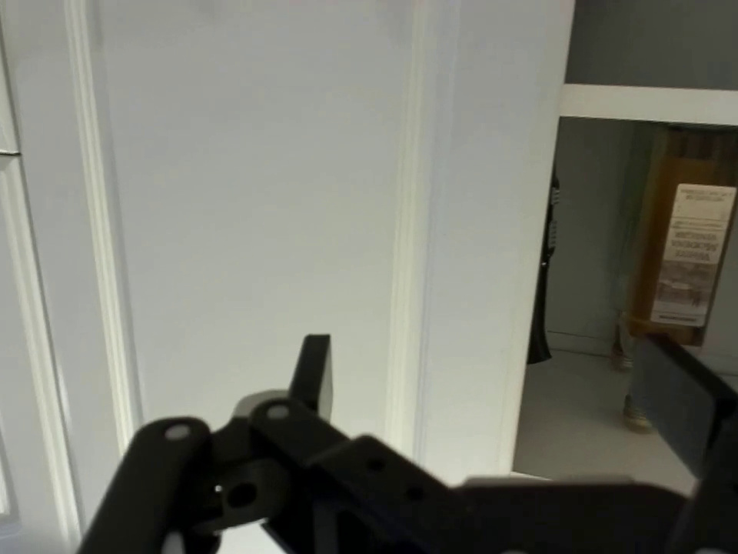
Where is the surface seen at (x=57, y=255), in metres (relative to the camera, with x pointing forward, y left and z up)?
(0.427, 0.233, 0.016)

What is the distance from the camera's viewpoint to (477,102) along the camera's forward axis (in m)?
0.318

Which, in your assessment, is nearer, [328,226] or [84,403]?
[328,226]

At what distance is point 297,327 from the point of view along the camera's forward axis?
38.9cm

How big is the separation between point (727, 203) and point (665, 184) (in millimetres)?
44

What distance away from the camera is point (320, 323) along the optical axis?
384mm

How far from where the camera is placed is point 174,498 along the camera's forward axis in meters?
0.091

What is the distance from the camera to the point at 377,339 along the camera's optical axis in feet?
1.233

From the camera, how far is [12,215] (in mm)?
428

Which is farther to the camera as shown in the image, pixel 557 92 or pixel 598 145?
pixel 598 145

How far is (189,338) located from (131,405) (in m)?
0.087

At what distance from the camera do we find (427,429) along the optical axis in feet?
1.271

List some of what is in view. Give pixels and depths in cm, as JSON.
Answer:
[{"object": "white twin door", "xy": [253, 193], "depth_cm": 36.9}]

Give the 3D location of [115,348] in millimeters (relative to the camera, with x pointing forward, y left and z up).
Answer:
(437, 195, -55)

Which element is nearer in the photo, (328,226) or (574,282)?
(328,226)

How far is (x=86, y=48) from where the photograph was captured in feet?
1.220

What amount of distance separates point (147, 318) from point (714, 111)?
401 mm

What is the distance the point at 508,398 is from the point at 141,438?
0.980 feet
